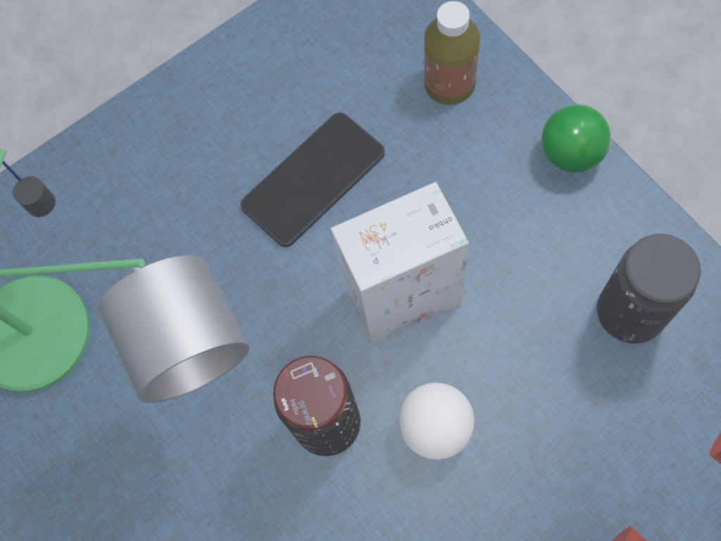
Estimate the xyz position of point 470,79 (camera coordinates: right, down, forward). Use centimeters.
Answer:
(11.2, -19.3, 90.5)

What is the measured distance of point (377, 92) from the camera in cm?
94.7

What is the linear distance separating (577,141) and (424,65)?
0.174 m

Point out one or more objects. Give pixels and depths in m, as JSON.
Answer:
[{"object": "phone", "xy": [312, 179], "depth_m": 0.908}, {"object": "ball", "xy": [576, 138], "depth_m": 0.843}]

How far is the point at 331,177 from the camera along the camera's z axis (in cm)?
90.7

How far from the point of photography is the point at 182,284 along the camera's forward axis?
0.641m

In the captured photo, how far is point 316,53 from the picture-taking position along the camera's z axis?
38.13 inches

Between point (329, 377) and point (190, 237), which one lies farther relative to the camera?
point (190, 237)

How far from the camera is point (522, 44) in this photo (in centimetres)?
180.8

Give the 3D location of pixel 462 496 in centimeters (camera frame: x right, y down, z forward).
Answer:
(9.2, 20.2, 79.9)

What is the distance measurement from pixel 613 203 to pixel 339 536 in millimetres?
416

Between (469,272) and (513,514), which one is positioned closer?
(513,514)

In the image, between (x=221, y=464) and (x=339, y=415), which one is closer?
(x=339, y=415)

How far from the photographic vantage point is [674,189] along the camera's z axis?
1.678 metres

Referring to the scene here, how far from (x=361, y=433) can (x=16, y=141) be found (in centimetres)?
127.6

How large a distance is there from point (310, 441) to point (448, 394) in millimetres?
127

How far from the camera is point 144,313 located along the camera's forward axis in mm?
629

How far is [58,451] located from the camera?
83.7 cm
